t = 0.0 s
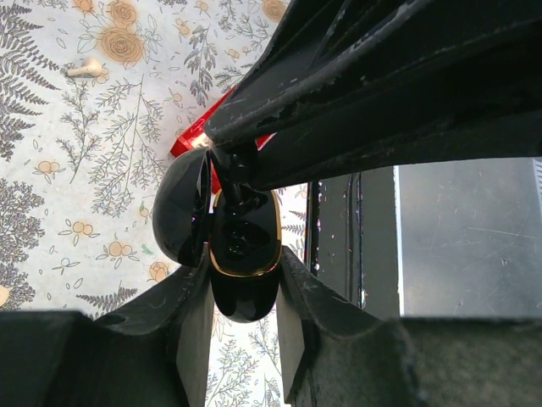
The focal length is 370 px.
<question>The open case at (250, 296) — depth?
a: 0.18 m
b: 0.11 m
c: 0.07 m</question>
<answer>b</answer>
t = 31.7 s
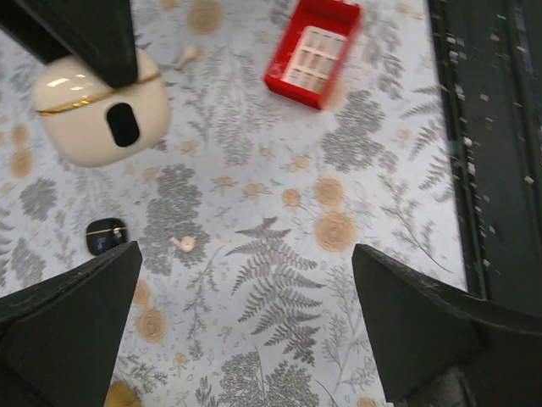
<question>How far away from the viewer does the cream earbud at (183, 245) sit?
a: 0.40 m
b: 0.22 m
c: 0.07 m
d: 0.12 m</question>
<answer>a</answer>
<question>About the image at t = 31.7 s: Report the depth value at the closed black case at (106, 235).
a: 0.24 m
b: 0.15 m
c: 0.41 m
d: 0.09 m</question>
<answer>c</answer>
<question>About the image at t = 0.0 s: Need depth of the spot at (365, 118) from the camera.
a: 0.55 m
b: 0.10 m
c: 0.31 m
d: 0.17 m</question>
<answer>b</answer>
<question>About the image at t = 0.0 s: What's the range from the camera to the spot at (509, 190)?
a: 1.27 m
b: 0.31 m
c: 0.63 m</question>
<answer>c</answer>
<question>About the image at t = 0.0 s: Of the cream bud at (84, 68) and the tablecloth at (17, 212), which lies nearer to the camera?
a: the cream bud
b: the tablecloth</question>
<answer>b</answer>
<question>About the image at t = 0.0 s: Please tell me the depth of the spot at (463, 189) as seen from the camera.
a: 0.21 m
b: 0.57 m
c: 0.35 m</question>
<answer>b</answer>
